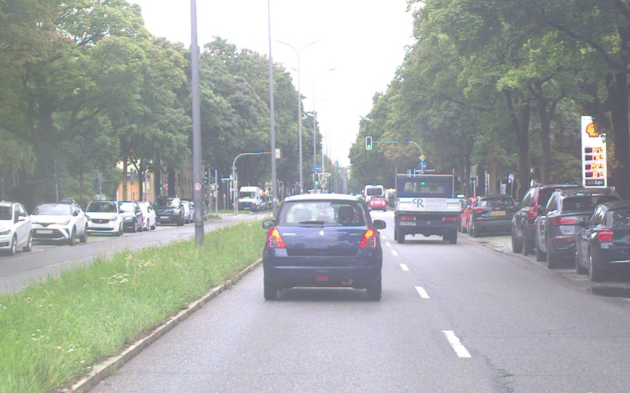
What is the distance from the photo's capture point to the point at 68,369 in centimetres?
1200

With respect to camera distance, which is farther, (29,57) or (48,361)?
(29,57)

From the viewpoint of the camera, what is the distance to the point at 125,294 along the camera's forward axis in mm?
18311

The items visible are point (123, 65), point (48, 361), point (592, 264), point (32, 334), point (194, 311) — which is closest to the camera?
point (48, 361)

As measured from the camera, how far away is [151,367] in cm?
1451

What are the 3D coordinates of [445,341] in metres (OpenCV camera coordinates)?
(1.35, 1.49, 17.25)

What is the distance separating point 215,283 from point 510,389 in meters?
10.7

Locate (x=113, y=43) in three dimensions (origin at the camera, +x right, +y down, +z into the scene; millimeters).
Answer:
(-8517, -6436, 71038)

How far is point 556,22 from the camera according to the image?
38.4 metres

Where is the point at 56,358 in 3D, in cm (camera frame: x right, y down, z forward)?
(-178, 110, 1153)

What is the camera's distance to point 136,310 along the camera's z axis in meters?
16.3

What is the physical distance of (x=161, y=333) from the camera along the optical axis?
17.0 m

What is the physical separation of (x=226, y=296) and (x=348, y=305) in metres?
2.12

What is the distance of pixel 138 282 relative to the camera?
17.9 meters

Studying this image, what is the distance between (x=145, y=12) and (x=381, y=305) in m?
53.5

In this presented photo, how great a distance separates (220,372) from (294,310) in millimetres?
7777

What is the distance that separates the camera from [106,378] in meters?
13.1

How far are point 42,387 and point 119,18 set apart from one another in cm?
6279

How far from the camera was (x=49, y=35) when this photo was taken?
5759cm

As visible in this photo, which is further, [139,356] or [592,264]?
[592,264]

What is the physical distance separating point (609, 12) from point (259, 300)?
76.0ft

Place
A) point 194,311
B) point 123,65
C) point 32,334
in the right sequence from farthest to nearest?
point 123,65 → point 194,311 → point 32,334
